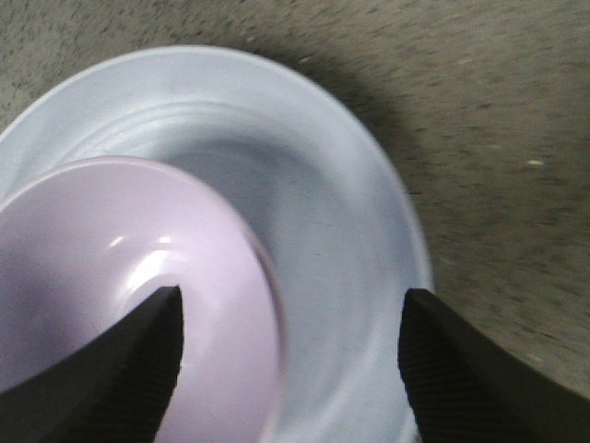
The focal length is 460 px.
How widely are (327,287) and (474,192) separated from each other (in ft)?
0.24

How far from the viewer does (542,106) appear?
18.9cm

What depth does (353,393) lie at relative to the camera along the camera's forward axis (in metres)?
0.17

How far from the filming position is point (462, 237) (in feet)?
0.61

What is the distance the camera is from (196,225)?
0.18 m

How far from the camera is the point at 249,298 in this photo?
6.86 inches

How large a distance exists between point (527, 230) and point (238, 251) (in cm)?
11.3

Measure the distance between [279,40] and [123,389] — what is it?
18.6 cm

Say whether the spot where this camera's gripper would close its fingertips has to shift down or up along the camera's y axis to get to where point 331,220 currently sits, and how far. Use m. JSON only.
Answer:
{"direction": "up", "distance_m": 0.025}

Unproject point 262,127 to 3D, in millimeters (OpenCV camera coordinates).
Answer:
(-15, -36, 201)

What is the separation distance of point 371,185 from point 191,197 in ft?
0.22

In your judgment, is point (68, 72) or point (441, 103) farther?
point (68, 72)

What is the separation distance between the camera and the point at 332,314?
185 millimetres

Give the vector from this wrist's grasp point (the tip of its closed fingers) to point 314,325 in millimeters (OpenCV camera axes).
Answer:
(8, 18, 66)

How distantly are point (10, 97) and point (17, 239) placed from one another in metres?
0.13

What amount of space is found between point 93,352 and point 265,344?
81 mm

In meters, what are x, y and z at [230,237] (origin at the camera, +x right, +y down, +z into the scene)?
(-0.023, 0.010, 0.162)

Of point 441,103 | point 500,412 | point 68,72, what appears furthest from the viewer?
point 68,72

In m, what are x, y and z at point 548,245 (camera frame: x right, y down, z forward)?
(0.098, 0.014, 0.178)

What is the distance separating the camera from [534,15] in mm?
197

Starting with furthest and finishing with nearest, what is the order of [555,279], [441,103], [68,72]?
[68,72] → [441,103] → [555,279]

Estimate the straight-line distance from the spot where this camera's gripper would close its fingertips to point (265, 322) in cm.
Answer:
3.6

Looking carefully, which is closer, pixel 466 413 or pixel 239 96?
pixel 466 413

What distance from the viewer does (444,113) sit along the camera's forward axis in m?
0.20

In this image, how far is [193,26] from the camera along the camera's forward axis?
239 millimetres

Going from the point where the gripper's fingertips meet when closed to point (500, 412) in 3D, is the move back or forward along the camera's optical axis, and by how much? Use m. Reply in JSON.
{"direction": "back", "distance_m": 0.051}
